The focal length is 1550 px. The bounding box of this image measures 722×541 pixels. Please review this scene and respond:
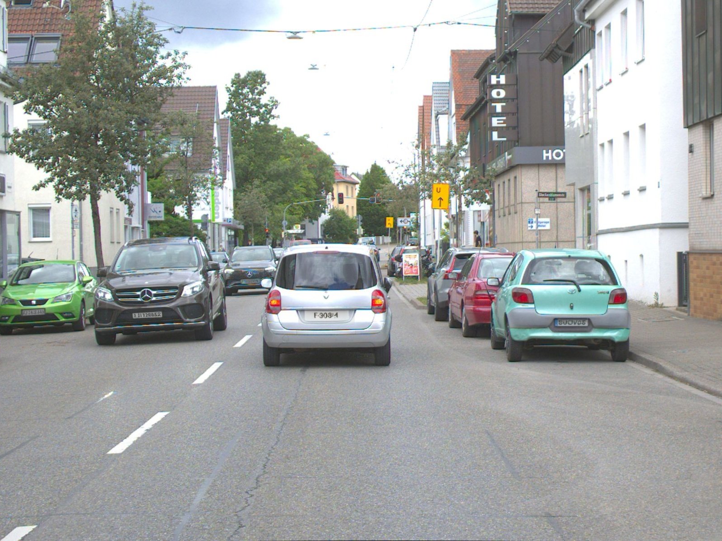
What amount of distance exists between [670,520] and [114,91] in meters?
31.7

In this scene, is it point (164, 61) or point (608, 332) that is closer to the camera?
point (608, 332)

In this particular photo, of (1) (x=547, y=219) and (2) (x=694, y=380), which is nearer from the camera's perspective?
(2) (x=694, y=380)

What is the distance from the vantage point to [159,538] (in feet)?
27.2

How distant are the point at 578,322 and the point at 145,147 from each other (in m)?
21.2

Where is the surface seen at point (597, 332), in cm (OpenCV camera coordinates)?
(309, 81, 2016)

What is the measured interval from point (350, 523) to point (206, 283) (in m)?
17.7

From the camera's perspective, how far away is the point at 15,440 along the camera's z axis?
13208 millimetres

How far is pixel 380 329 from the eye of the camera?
19022 millimetres

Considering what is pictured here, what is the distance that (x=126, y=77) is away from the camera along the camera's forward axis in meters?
38.6

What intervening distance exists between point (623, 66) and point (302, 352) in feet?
67.8

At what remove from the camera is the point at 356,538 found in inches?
325

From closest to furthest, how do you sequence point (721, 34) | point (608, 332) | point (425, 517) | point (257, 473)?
point (425, 517)
point (257, 473)
point (608, 332)
point (721, 34)

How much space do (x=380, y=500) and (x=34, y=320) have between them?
21.8 metres

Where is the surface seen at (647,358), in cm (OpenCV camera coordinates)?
(385, 117, 2076)

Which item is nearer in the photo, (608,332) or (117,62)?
(608,332)

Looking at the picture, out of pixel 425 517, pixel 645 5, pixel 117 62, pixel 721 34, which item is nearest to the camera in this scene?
pixel 425 517

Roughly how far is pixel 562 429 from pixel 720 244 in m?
14.4

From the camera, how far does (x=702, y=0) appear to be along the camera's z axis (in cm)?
2809

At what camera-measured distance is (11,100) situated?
42416mm

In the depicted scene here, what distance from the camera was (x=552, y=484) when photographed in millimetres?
10383

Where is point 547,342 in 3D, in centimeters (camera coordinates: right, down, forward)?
(244, 94, 2022)

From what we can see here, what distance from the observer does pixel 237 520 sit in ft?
29.1
